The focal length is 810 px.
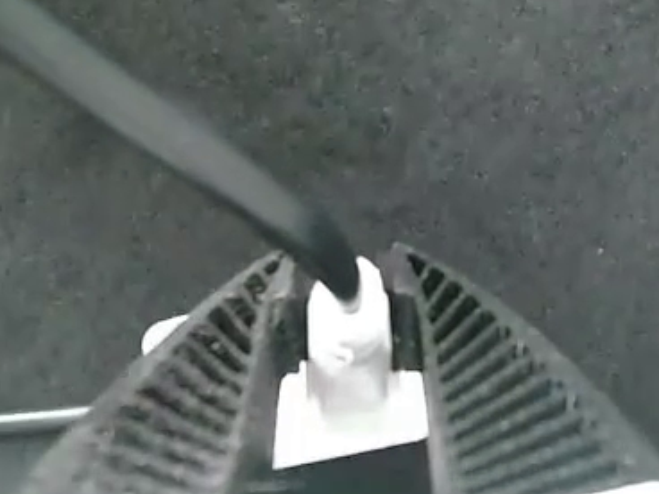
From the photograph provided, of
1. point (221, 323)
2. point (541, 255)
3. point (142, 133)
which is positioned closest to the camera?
point (142, 133)

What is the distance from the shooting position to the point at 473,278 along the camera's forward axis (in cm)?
16.2

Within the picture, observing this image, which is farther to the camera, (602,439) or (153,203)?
(153,203)

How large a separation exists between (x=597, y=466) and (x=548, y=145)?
0.092m

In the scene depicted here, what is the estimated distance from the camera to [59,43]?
78mm

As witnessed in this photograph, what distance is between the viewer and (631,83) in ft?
0.547

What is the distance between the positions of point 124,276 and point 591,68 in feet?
0.348

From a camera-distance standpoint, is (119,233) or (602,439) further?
(119,233)

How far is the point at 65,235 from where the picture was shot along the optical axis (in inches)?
6.69

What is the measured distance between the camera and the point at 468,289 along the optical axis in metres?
0.118

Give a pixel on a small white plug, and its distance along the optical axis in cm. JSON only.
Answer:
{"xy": [344, 330], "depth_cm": 11.9}

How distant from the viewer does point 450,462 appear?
0.090 meters

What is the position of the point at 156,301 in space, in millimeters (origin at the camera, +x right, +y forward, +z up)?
(-34, 166, -10)

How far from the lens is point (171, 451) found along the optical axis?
9.2 cm

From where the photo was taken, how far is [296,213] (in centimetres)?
9.8

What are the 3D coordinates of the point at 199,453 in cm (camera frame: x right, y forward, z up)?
(-1.4, 9.2, -2.2)

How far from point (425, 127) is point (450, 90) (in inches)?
0.40
